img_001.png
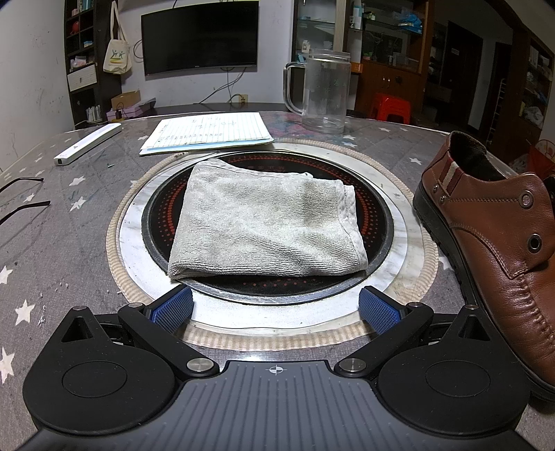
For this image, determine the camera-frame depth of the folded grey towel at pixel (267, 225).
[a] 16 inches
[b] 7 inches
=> [b]
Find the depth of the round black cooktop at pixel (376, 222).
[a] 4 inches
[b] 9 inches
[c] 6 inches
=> [b]
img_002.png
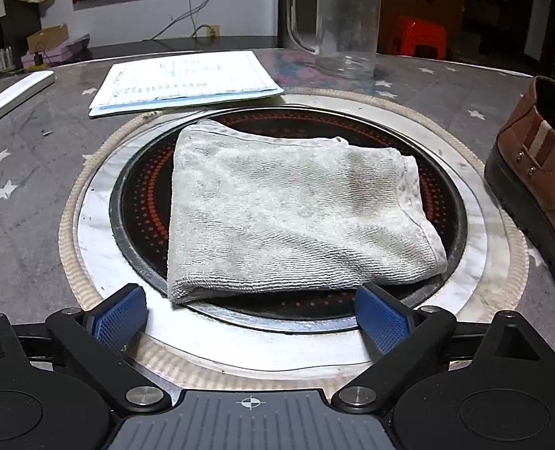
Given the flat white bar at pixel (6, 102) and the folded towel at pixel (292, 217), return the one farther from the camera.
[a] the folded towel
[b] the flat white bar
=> [b]
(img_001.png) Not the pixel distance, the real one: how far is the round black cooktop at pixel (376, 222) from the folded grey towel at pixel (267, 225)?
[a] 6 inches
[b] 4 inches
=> [b]
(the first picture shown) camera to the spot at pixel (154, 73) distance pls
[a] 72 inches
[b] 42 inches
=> [a]
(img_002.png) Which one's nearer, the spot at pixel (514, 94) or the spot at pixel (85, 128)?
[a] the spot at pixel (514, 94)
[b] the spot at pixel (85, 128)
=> [b]
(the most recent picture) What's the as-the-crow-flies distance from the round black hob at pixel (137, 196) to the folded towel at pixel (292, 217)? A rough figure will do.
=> 4 inches.
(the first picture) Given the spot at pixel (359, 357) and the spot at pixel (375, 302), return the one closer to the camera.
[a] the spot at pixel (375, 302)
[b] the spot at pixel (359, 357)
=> [b]
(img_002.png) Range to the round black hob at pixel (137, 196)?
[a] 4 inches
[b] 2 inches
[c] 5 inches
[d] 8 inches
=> [d]
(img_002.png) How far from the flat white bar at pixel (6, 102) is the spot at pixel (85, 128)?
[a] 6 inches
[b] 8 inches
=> [a]
